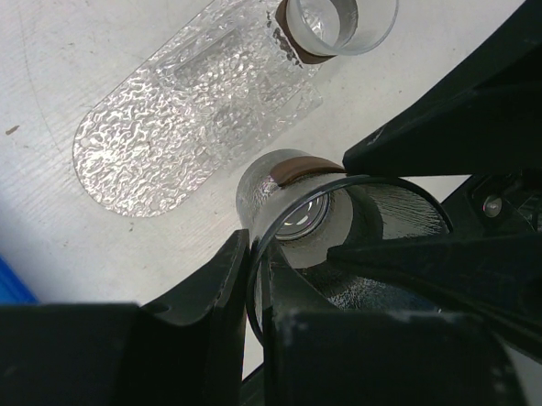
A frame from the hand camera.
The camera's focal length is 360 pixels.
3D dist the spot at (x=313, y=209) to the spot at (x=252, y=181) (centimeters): 4
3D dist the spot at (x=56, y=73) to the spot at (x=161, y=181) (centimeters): 13
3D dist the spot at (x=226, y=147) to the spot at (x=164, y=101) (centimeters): 7
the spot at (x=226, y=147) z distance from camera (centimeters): 36
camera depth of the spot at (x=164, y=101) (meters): 0.34
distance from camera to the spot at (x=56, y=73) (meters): 0.31
